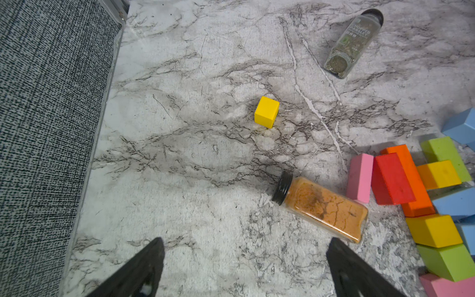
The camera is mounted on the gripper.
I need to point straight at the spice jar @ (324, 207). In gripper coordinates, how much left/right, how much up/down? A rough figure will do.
Aligning the claw with the spice jar @ (324, 207) in the end effector's frame takes 0.09 m to the right and 0.05 m down.
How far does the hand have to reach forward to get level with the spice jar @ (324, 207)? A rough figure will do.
Around 0.08 m forward.
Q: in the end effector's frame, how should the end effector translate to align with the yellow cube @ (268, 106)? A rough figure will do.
The move is 0.04 m to the right and 0.03 m up.
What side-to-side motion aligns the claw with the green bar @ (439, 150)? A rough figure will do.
From here, 0.27 m to the right.
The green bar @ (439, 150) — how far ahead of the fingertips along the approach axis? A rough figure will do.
0.14 m forward.
